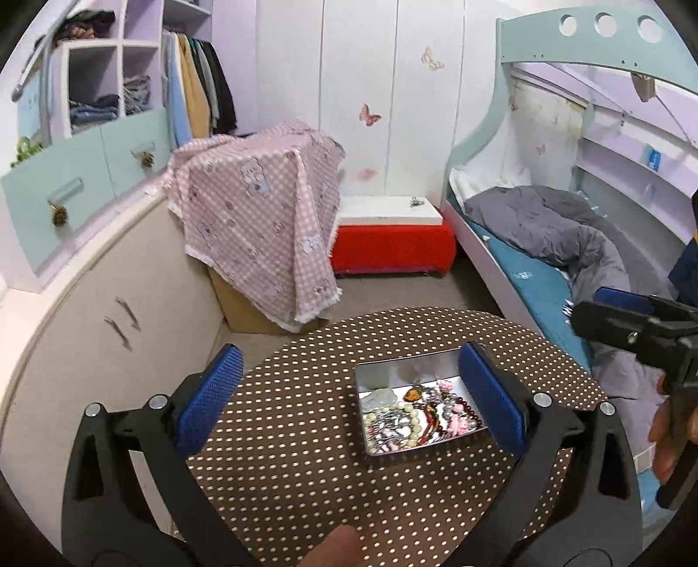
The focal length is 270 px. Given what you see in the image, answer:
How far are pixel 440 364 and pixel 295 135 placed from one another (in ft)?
3.394

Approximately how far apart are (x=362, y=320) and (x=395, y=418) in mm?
154

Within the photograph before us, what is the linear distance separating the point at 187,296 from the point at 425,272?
128.7 cm

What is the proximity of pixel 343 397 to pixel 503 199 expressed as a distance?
137.3 centimetres

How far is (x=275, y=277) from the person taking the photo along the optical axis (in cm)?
96.2

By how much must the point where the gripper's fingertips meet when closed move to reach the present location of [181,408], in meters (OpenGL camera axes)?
(-0.054, -0.010, 0.065)

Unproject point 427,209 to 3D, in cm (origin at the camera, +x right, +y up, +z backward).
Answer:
(43.1, 33.3, -143.7)

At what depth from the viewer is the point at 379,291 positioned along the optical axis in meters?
1.460

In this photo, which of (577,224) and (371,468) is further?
(577,224)

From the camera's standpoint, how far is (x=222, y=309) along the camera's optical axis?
1131mm

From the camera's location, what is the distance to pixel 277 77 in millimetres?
1134

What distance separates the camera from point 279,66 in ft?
3.594

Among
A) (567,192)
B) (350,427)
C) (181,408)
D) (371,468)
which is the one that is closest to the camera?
(181,408)

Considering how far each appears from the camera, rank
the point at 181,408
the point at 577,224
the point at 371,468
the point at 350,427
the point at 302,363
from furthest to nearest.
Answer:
the point at 577,224, the point at 302,363, the point at 350,427, the point at 371,468, the point at 181,408

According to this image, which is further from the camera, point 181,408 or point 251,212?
point 251,212

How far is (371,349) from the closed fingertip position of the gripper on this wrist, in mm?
218

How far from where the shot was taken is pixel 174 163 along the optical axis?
72.7cm

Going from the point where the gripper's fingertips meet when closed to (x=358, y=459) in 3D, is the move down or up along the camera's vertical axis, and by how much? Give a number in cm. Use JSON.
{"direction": "down", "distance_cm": 15.5}

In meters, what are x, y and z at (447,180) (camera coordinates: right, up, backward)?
(0.594, 0.543, -1.509)

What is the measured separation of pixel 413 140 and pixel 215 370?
157.9 cm

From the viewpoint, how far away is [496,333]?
0.343m

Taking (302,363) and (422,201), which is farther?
(422,201)

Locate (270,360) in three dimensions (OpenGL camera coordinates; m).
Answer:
(-0.102, -0.116, -0.317)

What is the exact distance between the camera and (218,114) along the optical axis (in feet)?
3.275

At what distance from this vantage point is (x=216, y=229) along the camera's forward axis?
34.29 inches

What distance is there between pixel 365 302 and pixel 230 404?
115.7 cm

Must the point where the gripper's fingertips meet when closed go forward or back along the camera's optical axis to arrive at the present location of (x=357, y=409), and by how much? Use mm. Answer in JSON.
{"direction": "forward", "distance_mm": 136}
